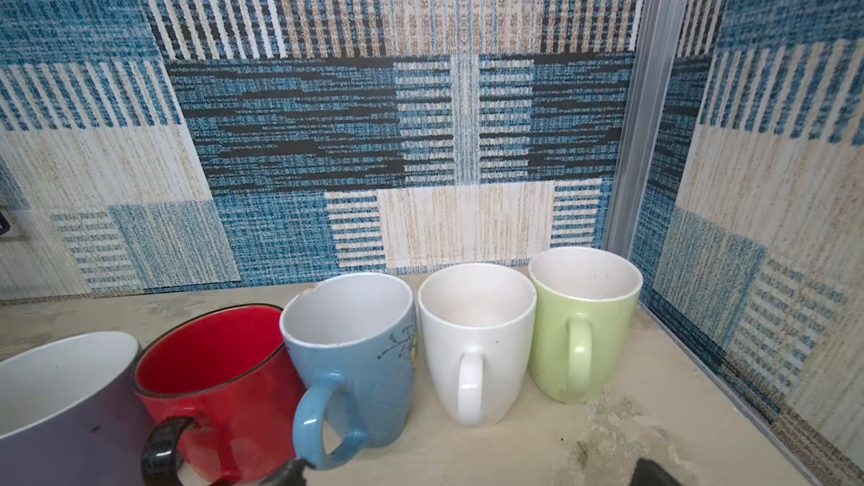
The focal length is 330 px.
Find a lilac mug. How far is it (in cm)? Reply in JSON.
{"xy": [77, 424], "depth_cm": 17.7}
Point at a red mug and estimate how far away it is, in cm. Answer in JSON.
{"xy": [219, 387], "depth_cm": 18.4}
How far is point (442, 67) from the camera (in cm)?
40.5
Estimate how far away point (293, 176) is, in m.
0.440
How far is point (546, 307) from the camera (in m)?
0.235
